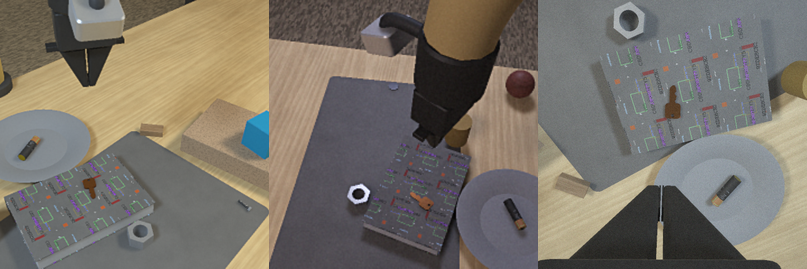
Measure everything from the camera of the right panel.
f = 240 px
- Is the plate @ x=713, y=172 beyond where the jaws end up after a 14 in advance along their pointing direction? Write 1 for yes and 0 for no.
= 0
- Is the block @ x=572, y=185 beyond where the jaws end up after a 5 in advance along their pointing direction? Write 1 for yes and 0 for no.
= 1
- Is the nut @ x=619, y=18 beyond where the jaws end up after a 10 in advance along their pointing direction? Write 1 for yes and 0 for no.
= 0
- Is the key @ x=672, y=105 beyond where the jaws end up after a 20 in advance along their pointing direction? Write 1 for yes and 0 for no.
= 0
- Where's the nut @ x=619, y=18 relative to the claw, left or right?
= left
